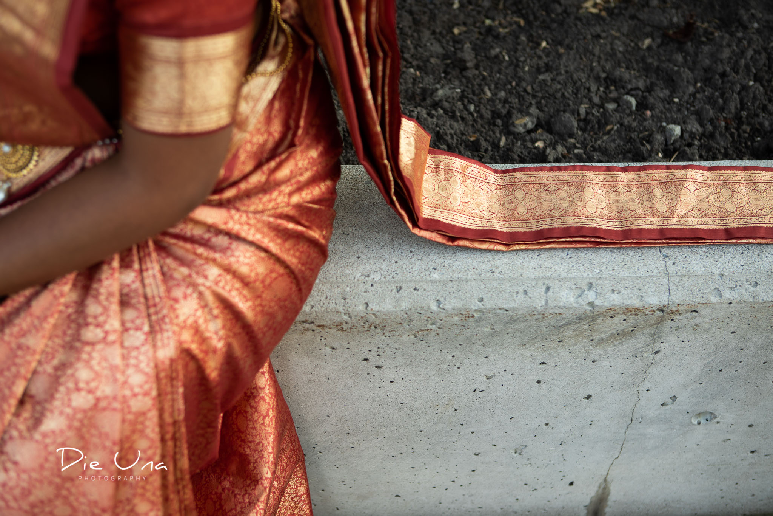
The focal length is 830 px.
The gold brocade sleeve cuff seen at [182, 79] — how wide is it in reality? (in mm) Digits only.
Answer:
108
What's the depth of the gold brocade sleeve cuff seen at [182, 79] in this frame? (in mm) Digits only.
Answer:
685
